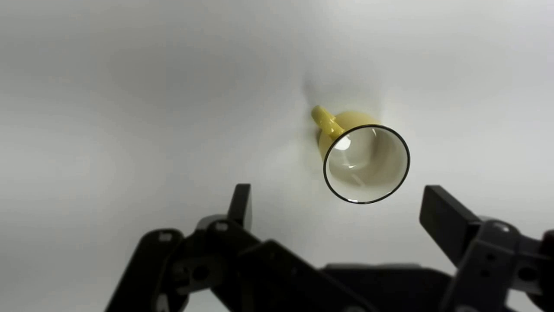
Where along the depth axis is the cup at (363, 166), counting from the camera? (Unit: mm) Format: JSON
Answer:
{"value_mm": 409}
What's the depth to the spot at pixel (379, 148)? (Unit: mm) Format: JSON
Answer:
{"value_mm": 396}
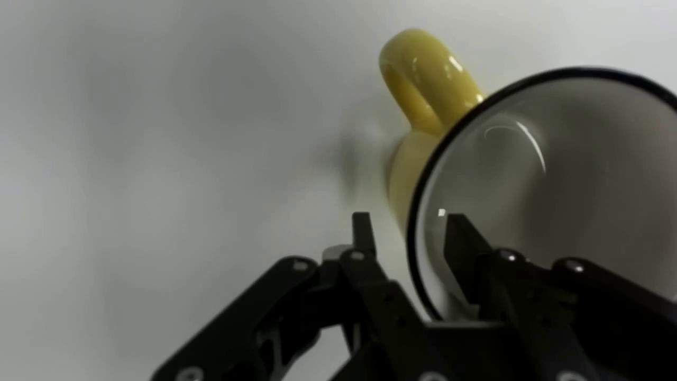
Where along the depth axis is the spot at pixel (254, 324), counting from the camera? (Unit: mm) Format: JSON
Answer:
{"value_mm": 93}
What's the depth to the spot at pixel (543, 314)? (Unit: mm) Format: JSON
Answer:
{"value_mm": 91}
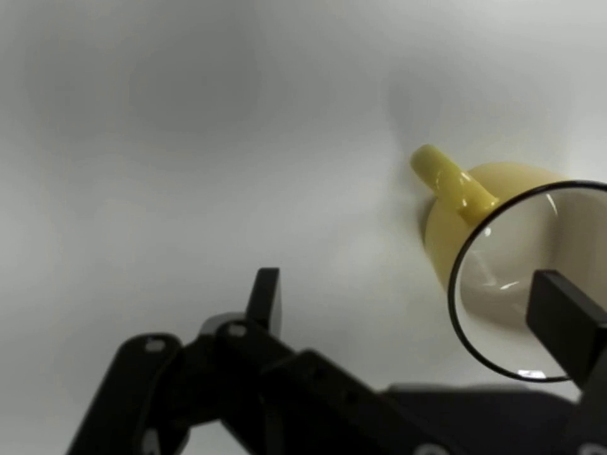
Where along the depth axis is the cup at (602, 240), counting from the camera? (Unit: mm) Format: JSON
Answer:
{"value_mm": 223}
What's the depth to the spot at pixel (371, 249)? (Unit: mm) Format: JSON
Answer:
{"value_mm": 271}
